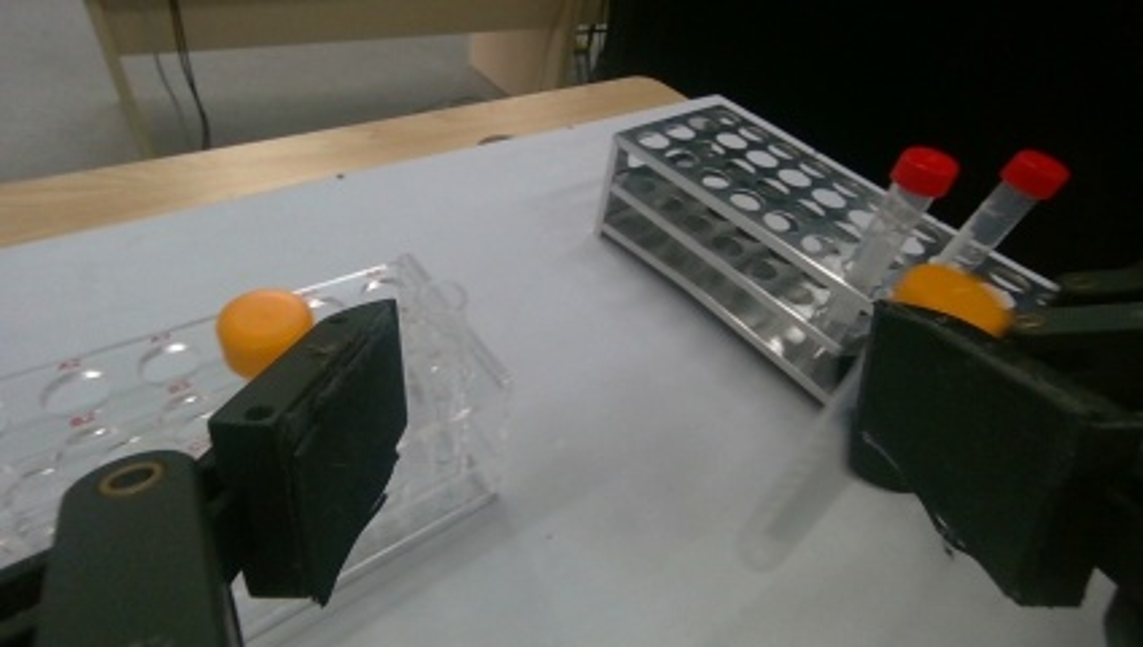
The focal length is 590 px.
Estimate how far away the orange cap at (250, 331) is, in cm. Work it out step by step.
Physical size ≈ 2.0 cm
Endpoints: (224, 354), (294, 295)
Apparent size = √((294 - 224)² + (354 - 295)²) = 92 px
Depth = focal length · physical size / apparent size = 590 · 2.0 / 92 = 12.8 cm
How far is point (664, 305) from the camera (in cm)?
35.1
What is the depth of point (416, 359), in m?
0.199
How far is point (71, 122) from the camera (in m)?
1.599
